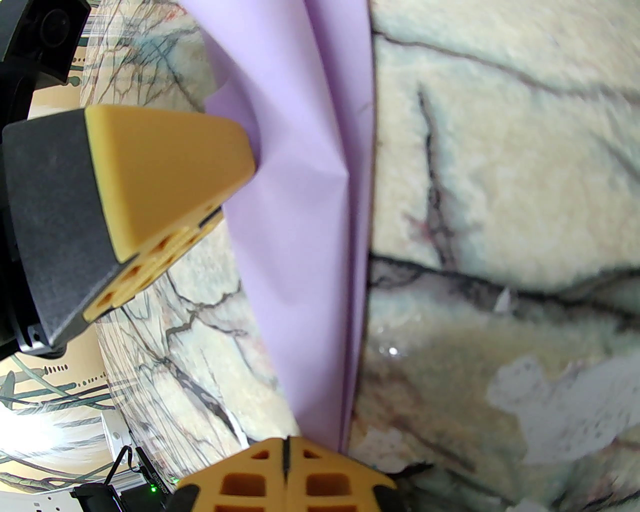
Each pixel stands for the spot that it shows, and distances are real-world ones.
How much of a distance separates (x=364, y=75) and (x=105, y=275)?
0.214 feet

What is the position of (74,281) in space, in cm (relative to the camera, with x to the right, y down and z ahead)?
(-4.7, 0.5, 6.2)

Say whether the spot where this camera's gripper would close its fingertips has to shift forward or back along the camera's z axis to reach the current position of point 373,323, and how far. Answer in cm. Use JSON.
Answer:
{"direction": "back", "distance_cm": 2.3}

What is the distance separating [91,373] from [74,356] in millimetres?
54

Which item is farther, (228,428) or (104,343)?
(104,343)

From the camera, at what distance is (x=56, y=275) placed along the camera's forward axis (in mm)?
62

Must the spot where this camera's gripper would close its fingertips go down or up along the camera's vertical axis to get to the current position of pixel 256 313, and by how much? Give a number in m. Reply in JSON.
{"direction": "up", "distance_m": 0.034}

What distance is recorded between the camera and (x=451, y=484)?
0.176ft

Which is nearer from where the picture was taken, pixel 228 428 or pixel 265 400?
pixel 265 400

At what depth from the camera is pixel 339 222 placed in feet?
0.212

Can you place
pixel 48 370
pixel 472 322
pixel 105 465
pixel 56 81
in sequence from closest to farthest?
pixel 472 322, pixel 56 81, pixel 48 370, pixel 105 465

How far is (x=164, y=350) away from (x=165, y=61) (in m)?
0.155

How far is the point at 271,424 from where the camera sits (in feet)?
0.342

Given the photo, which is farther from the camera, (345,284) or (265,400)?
(265,400)

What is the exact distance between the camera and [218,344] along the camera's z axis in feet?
0.400

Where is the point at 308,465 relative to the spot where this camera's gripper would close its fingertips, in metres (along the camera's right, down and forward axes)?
(0.002, 0.000, -0.021)

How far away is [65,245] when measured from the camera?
61mm

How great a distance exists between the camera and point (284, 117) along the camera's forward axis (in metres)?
0.067

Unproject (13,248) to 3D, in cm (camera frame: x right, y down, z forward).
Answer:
(-7.6, -0.3, 6.7)

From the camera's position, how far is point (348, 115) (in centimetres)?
6.1

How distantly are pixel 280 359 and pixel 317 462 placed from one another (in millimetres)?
29

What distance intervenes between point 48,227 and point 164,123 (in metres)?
0.035

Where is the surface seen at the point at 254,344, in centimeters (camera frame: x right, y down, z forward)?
(-1.1, 2.7, 10.3)

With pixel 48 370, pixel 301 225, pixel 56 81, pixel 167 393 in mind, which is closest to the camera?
pixel 301 225

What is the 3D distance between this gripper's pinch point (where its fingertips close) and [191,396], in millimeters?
91

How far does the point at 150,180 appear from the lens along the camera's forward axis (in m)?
0.063

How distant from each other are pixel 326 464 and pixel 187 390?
0.116 meters
